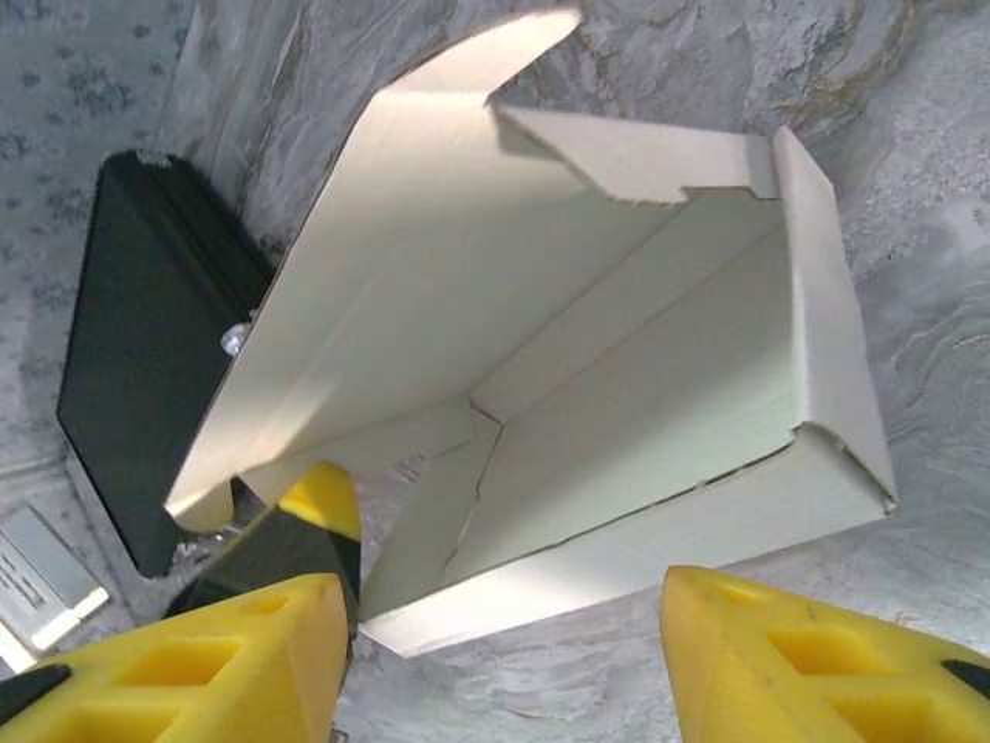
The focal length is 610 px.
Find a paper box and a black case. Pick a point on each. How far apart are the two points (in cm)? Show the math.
Paper box: at (596, 313), depth ≈ 24.9 cm
Black case: at (174, 271), depth ≈ 38.9 cm
Gap in the image plane ≈ 25.4 cm
Depth gap = 38.9 - 24.9 = 14.0 cm
Straight-line distance = sqrt(gap in the image plane^2 + depth gap^2) = sqrt(25.4^2 + 14.0^2) = 29.0 cm
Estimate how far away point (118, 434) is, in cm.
48.7
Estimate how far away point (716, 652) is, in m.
0.072
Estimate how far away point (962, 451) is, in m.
0.208
